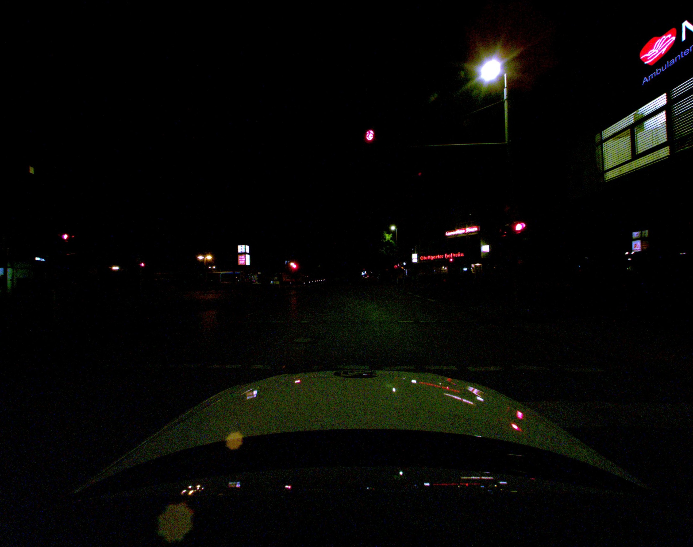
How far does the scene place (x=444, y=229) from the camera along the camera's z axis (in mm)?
37129

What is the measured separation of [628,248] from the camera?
13576mm

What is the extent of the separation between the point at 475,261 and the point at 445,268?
4881 millimetres

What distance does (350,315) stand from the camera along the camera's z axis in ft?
31.1

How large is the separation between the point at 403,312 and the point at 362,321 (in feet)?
8.47

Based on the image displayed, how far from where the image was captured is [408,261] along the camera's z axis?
51253 mm

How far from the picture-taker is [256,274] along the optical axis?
2092 inches

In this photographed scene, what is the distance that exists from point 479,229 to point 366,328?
101 ft

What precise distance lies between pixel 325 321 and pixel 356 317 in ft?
4.05

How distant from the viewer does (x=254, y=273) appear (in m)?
55.1

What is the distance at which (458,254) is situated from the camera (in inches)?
1386

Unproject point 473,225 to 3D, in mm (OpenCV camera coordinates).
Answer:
(15863, -6016, 33762)

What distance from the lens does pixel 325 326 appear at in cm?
755

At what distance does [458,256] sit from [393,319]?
1178 inches

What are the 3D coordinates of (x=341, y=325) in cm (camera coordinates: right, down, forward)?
(-28, 154, 755)

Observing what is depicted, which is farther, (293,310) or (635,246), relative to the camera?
(635,246)

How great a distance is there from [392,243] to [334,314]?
101 feet

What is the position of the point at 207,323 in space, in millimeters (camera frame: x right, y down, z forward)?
(-4791, 1679, 8652)

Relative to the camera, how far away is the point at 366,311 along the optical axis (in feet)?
34.9
